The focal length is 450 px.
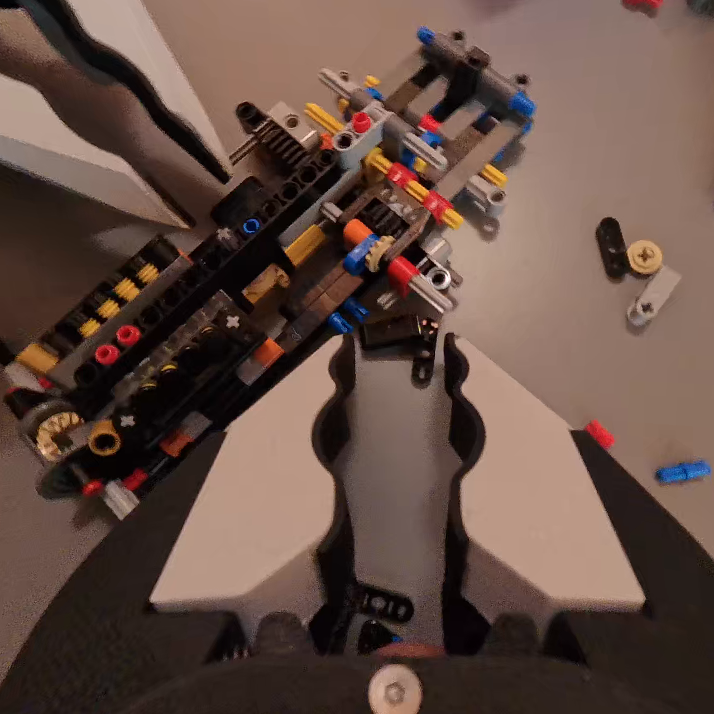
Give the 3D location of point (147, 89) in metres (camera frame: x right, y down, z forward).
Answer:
(-0.062, -0.080, 0.149)

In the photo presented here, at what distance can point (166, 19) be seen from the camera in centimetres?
21.3

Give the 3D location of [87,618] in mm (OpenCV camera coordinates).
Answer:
(-35, 35, 62)

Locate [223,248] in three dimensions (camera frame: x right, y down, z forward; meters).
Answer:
(-0.040, -0.033, 0.146)

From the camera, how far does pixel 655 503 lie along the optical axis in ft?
0.234

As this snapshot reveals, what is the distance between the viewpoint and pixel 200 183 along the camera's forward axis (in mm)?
191

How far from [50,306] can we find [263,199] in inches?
3.62

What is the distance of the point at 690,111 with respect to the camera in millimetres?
176

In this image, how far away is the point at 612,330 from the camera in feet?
0.518

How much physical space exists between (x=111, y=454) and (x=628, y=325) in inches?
7.00

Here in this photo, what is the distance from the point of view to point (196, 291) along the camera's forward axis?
5.65 inches

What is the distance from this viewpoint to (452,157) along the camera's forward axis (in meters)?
0.168

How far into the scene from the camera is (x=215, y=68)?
0.669 ft

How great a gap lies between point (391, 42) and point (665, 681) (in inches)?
9.02

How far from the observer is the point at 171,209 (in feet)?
0.529
